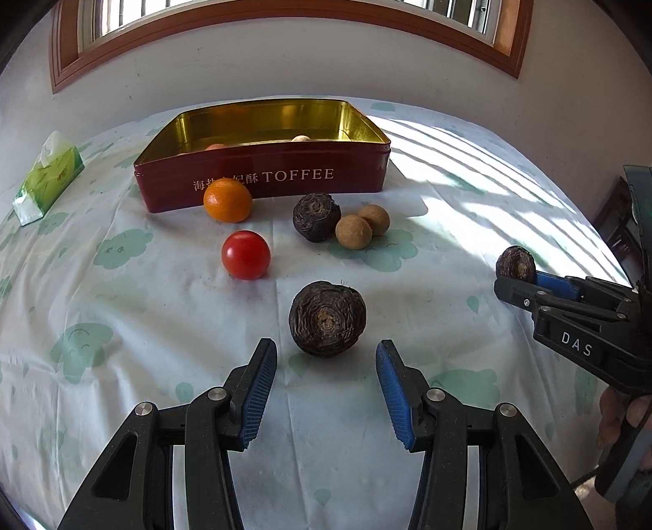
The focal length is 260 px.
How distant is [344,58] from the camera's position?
517 mm

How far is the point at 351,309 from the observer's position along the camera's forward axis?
117mm

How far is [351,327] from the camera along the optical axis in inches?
4.57

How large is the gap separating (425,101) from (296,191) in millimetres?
682

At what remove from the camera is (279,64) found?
509 mm

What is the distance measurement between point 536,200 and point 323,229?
1.235 feet

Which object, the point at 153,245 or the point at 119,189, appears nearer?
the point at 153,245

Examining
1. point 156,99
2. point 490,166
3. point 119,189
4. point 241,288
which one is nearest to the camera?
point 241,288

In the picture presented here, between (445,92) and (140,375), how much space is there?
35.91 inches

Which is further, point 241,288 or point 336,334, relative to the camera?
point 241,288

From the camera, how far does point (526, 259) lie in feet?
0.520

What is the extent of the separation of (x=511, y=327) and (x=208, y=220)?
0.250 m

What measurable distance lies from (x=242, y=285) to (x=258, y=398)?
84 mm

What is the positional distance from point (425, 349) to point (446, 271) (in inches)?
2.73

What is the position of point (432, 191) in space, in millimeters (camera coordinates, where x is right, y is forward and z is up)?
(115, 253, 80)

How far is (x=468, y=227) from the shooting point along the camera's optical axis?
0.715 ft

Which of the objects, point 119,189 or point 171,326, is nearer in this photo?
point 171,326

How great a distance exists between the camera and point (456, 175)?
0.294 metres

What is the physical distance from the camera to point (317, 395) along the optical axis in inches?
4.50

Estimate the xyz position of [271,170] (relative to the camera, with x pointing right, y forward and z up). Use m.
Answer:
(-0.045, 0.199, 0.078)

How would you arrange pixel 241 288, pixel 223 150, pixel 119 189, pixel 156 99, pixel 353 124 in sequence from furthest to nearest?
pixel 156 99 > pixel 353 124 > pixel 119 189 > pixel 223 150 > pixel 241 288

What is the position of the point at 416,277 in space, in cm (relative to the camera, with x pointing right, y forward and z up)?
(6.3, 17.1, -0.9)

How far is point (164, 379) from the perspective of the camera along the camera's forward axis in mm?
107
